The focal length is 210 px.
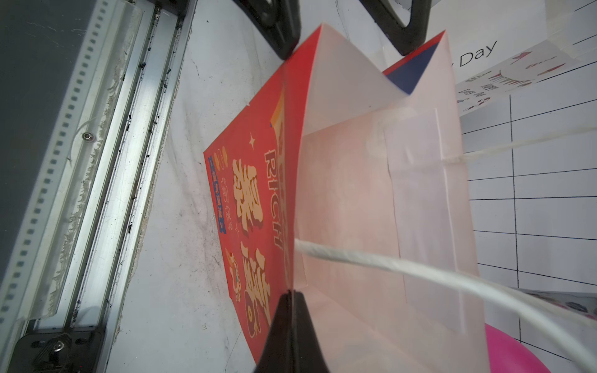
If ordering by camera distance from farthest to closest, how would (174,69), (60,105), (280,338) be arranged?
1. (174,69)
2. (60,105)
3. (280,338)

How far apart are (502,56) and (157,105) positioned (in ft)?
1.530

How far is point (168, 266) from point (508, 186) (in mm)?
739

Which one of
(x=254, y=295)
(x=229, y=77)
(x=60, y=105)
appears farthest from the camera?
(x=229, y=77)

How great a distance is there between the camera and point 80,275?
24.2 centimetres

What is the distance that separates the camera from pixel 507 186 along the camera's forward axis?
1.668 ft

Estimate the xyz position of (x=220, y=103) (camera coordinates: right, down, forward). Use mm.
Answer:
(-110, -123, 332)

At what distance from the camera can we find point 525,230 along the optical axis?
1.534ft

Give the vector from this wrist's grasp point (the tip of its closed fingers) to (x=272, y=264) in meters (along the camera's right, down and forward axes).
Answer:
(-0.011, -0.009, 0.024)

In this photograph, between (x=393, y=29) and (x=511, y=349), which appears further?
(x=511, y=349)

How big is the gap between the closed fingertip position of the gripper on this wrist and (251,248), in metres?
0.064

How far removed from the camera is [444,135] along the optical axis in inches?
5.24

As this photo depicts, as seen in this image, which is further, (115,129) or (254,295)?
(115,129)

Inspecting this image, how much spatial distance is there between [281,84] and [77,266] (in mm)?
310

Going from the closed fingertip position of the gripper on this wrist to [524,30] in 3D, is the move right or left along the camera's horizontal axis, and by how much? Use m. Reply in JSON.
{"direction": "right", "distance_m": 0.287}

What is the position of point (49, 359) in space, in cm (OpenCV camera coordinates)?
(-25.5, 17.1, 22.1)

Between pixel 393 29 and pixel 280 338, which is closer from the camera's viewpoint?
pixel 280 338

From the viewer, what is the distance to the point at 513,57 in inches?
10.51

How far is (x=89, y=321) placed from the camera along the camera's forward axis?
0.243 metres

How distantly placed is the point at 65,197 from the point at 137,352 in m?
0.196

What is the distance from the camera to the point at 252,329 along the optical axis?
0.164 meters

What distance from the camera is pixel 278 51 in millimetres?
108

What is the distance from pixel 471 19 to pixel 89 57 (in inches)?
20.52

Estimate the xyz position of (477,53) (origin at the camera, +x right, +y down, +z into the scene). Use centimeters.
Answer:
(26.8, -17.6, 29.7)

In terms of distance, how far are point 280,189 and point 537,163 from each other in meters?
0.678

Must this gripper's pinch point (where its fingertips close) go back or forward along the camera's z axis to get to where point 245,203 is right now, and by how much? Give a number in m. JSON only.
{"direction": "forward", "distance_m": 0.062}

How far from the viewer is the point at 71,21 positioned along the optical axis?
25.6cm
